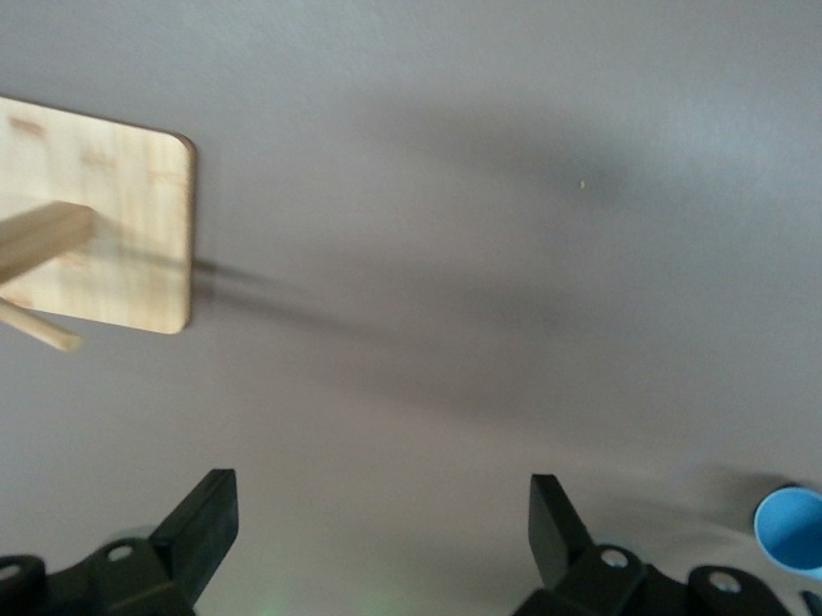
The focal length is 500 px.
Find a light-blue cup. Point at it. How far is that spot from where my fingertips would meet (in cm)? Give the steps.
Where the fingertips would meet: pixel (383, 501), depth ~ 16.4 cm
Light-blue cup: pixel (789, 513), depth ~ 49.7 cm
Forward = object depth - fingertip depth = 49.7 - 16.4 = 33.3 cm
Right of the fingertips ~ 38.7 cm
Down from the fingertips ~ 14.0 cm
Distance = sqrt(forward**2 + right**2 + down**2) = sqrt(33.3**2 + 38.7**2 + 14.0**2) = 52.9 cm
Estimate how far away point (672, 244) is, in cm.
38.5
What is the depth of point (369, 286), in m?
0.399
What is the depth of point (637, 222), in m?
0.377
